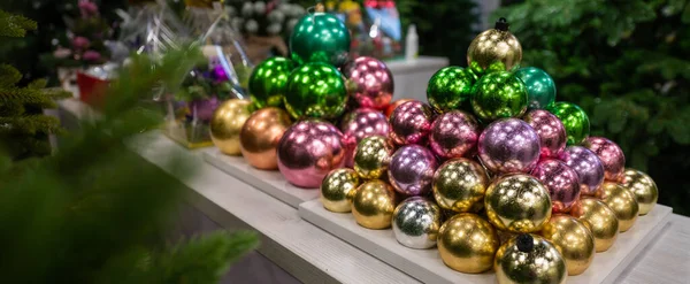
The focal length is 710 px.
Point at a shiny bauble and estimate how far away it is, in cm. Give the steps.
Position in the image: (518, 204)
Opposite edges: (484, 197), (550, 210)
Size in the image = sqrt((550 - 484)^2 + (210 - 197)^2) = 67 px
Physical size: about 8.8 cm
Distance = focal length * physical size / size in the image = 710 * 8.8 / 67 = 93.3 cm
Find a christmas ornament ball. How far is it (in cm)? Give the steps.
Position in the image: (309, 152)
Opposite edges: (286, 178), (334, 127)
Size in the image = sqrt((334 - 286)^2 + (178 - 127)^2) = 70 px
Physical size: about 11.8 cm
Distance = focal length * physical size / size in the image = 710 * 11.8 / 70 = 119.7 cm
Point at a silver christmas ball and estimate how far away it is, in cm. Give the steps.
Position in the image: (416, 222)
Opposite edges: (416, 197), (416, 247)
Size in the image = 247 - 197 = 50 px
Physical size: about 7.2 cm
Distance = focal length * physical size / size in the image = 710 * 7.2 / 50 = 102.2 cm
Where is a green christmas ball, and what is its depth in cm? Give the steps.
Position in the image: (315, 92)
Opposite edges: (285, 94), (346, 90)
Size in the image = sqrt((346 - 285)^2 + (94 - 90)^2) = 61 px
Physical size: about 10.8 cm
Distance = focal length * physical size / size in the image = 710 * 10.8 / 61 = 125.7 cm
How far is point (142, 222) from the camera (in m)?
0.525
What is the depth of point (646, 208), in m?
1.118
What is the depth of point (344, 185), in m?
1.119
